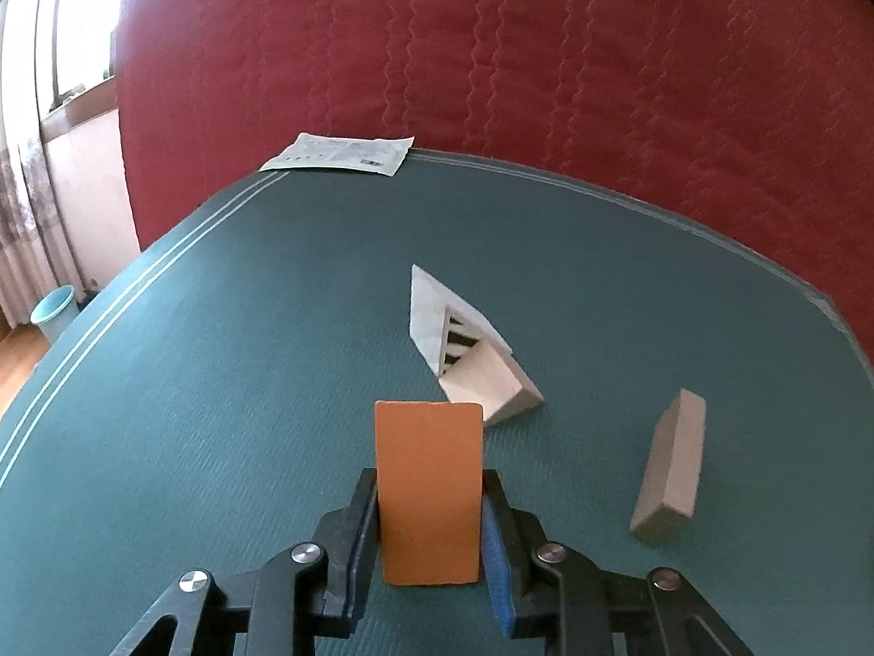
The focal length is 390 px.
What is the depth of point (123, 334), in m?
0.175
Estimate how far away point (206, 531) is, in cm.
11.6
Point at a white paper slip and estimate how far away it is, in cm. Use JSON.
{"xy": [380, 156], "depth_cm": 34.3}
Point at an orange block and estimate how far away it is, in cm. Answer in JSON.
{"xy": [429, 447], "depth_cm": 10.5}
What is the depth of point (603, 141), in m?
0.365
